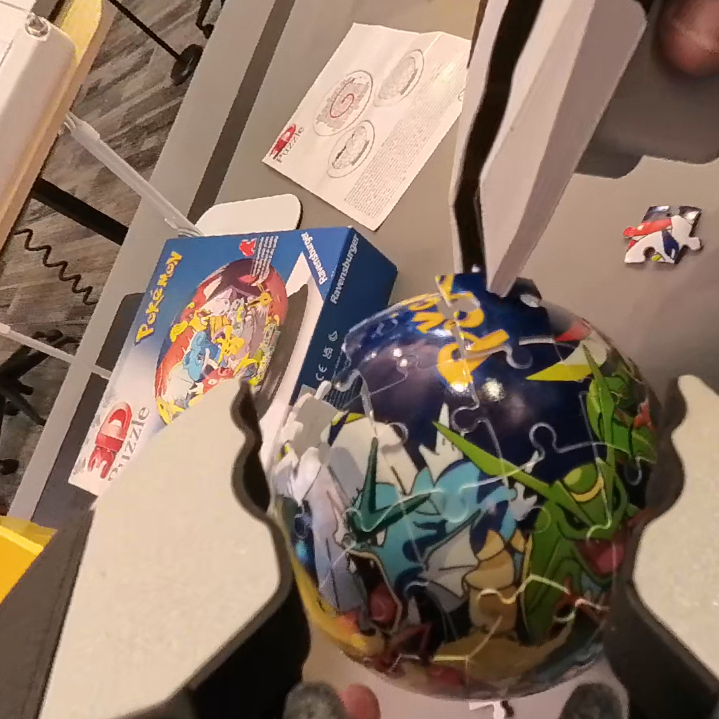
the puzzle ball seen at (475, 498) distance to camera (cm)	11.1
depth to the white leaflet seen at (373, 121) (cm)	43.5
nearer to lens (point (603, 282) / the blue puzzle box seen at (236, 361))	point (603, 282)
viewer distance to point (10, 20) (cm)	38.9
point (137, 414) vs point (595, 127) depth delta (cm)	26.9
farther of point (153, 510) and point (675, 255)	point (675, 255)
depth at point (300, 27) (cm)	60.0
